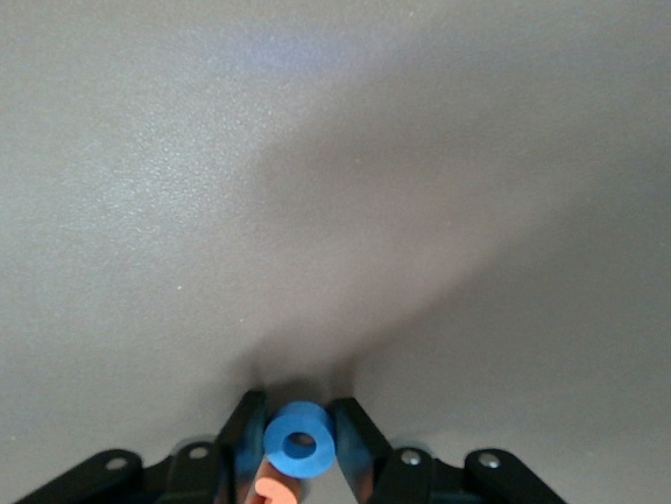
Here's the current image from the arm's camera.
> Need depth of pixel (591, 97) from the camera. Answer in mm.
128
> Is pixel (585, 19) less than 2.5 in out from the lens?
Nope
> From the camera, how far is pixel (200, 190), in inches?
5.5
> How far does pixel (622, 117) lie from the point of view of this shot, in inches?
5.0
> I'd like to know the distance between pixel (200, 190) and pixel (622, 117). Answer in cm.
12.6
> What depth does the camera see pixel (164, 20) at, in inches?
5.1
